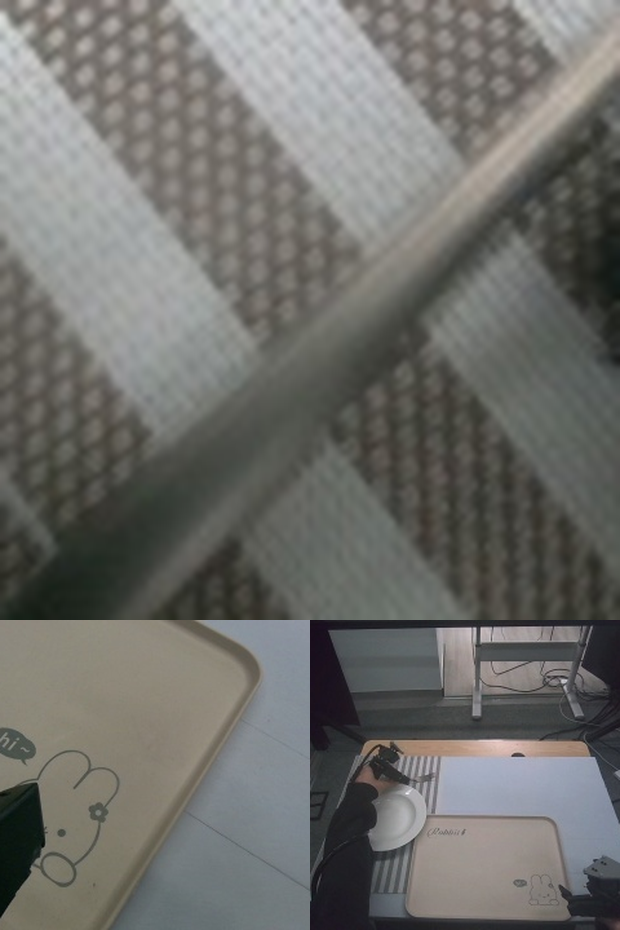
The depth of the fork @ 581,73 is 11 centimetres.
The estimated distance from the surface at 14,457 to the fork @ 581,73 is 6 centimetres.
The range from the camera to the surface at 3,56 is 11 centimetres.
In camera coordinates, the surface at 14,457 has a depth of 11 centimetres.
Relative to the camera, the surface at 593,227 sits at a depth of 11 centimetres.
Taking depth into account, the surface at 593,227 and the surface at 3,56 are 5 centimetres apart.
From the lens, the surface at 540,576 is about 11 centimetres away.
In camera coordinates, the surface at 286,139 has a depth of 11 centimetres.
